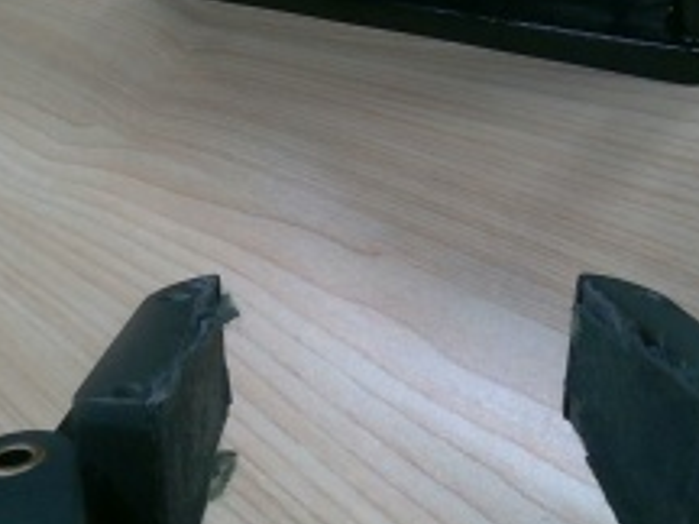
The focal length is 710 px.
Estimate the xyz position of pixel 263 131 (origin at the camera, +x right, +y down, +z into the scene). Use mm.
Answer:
(-31, -47, 257)

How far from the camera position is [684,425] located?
0.07m

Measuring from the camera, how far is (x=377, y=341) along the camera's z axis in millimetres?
196

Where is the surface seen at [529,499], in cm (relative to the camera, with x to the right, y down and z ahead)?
(4.1, 5.5, 16.0)

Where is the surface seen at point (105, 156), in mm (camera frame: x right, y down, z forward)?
(-99, -42, 285)

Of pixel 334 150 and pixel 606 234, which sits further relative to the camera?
pixel 334 150

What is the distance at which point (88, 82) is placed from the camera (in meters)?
0.32

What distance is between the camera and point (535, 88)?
8.69 inches

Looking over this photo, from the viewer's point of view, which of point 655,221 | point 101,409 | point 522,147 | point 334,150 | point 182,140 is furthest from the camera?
point 182,140

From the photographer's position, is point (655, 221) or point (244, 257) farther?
point (244, 257)

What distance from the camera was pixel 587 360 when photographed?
9.4 cm

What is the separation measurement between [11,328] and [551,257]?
0.627 feet

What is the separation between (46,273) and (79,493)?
21.9 cm

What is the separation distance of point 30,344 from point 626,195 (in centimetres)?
20.1

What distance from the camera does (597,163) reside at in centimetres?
19.9

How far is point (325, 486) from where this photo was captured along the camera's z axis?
180 mm

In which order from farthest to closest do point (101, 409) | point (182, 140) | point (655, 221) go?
point (182, 140) > point (655, 221) > point (101, 409)

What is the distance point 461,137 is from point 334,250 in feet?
0.17

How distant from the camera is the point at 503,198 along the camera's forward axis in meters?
0.20

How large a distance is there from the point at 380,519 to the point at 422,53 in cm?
15.7

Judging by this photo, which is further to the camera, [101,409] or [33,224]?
[33,224]

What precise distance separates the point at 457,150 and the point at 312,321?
7.0 cm

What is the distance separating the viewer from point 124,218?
26.1cm
